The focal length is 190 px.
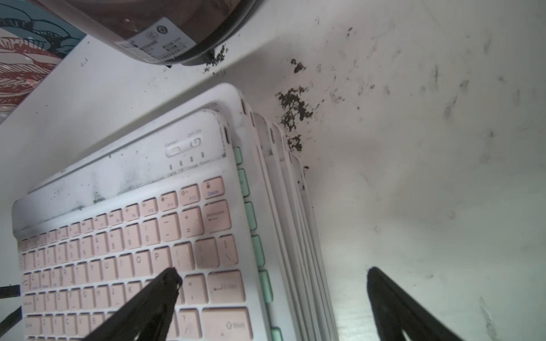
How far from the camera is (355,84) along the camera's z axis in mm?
133

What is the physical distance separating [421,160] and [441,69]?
53 mm

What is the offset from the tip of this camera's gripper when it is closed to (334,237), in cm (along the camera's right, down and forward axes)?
(4.3, -0.6, 3.8)

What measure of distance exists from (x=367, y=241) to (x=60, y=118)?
1.285 ft

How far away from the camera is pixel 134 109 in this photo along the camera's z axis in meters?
0.21

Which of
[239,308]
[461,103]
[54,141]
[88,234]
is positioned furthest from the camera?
[54,141]

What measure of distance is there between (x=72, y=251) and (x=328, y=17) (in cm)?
25.3

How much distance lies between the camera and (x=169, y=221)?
4.28 inches

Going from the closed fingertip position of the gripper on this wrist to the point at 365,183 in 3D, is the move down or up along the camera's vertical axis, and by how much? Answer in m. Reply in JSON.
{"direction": "up", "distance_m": 0.041}

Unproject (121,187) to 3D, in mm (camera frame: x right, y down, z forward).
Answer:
(-97, 11, 124)

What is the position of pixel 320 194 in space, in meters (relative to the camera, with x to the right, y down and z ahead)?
(0.035, 0.017, 0.138)

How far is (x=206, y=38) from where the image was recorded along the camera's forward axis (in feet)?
0.45

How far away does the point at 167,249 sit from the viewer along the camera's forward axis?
109 mm

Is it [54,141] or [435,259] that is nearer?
[435,259]

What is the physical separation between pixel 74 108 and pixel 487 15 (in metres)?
0.41

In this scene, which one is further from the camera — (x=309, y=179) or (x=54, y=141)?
(x=54, y=141)

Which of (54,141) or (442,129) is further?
(54,141)

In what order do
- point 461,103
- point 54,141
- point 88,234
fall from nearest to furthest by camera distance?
1. point 461,103
2. point 88,234
3. point 54,141

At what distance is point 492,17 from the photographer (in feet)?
0.36

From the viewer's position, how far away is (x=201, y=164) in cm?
10.1

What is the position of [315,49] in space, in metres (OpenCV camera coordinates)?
(0.033, -0.084, 0.145)

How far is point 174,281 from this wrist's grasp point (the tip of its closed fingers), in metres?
0.05

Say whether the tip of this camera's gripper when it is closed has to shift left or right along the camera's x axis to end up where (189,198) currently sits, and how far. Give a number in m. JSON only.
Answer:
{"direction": "left", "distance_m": 0.045}

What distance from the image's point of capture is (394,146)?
0.404 ft

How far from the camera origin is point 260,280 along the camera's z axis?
3.49 inches

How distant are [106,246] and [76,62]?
0.888 feet

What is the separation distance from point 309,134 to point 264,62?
0.228ft
